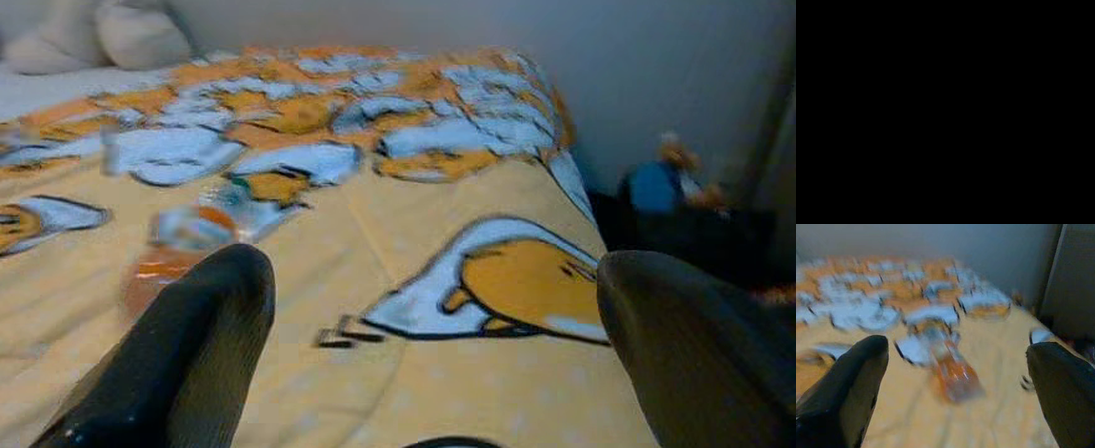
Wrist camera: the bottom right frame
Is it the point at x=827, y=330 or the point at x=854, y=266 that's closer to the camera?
the point at x=827, y=330
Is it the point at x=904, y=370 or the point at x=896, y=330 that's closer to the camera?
the point at x=904, y=370
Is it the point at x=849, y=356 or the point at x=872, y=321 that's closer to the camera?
the point at x=849, y=356
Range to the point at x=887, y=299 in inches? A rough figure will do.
26 inches
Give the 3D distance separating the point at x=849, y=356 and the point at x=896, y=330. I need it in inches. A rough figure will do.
16 inches
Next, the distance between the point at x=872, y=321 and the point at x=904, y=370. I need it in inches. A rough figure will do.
8 inches
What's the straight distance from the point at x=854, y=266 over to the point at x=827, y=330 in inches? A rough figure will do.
29 inches
